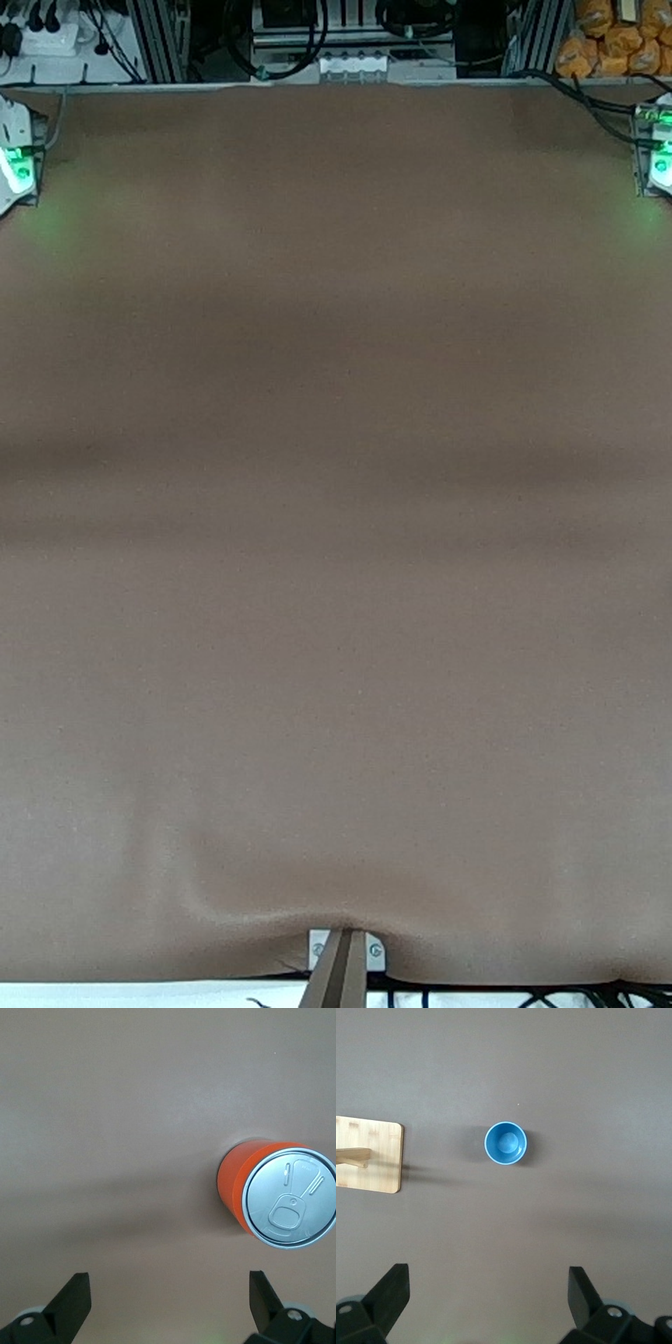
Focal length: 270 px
The side offset from the fingertips to the orange can seen at [280, 1197] works out to 16.0 cm right.
The axial distance from the jaws to the orange can seen at [280, 1197] is 26.2 cm.
